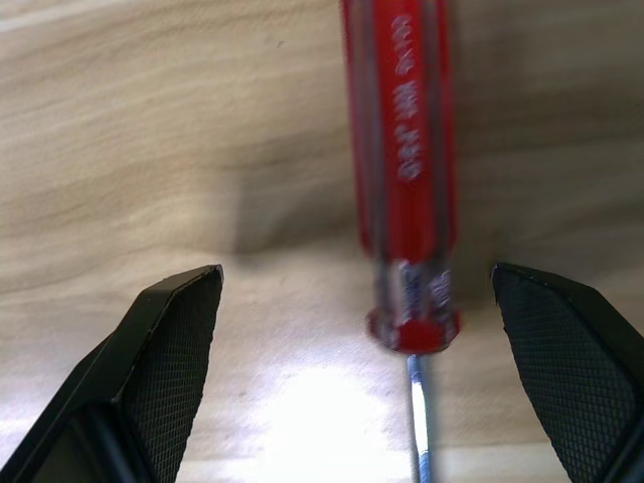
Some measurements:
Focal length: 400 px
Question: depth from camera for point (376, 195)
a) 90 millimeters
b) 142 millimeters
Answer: a)

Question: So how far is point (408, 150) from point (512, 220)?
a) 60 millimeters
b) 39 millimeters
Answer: b)

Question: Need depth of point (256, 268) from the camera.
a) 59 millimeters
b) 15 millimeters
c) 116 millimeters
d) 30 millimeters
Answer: c)

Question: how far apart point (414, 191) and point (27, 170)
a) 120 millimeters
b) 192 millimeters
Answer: a)

